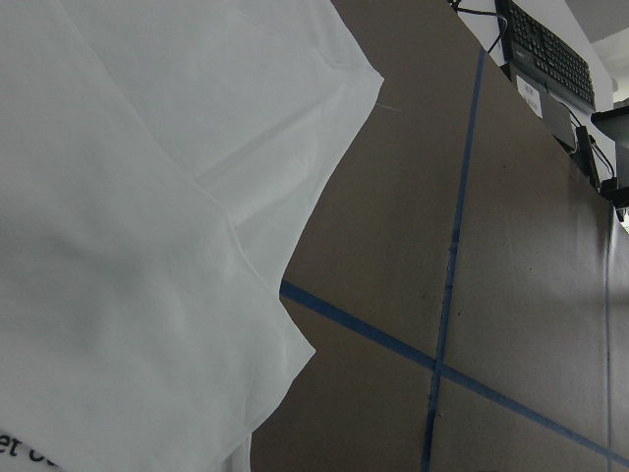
**Question:** How far does pixel (112, 362) sit from pixel (517, 140) in cm?
**Answer:** 54.4

**Question:** Let me check the distance from pixel (233, 218) to pixel (405, 399). Give it in cm.
**Answer:** 20.3

**Question:** please estimate depth for pixel (85, 198)
Give it in cm.
**Answer:** 22.5

**Question:** Seen from the camera, which is farther off, pixel (556, 416) or pixel (233, 218)?
**Answer:** pixel (556, 416)

**Question:** Camera-to-pixel (112, 362) range in cm?
**Answer:** 22.2

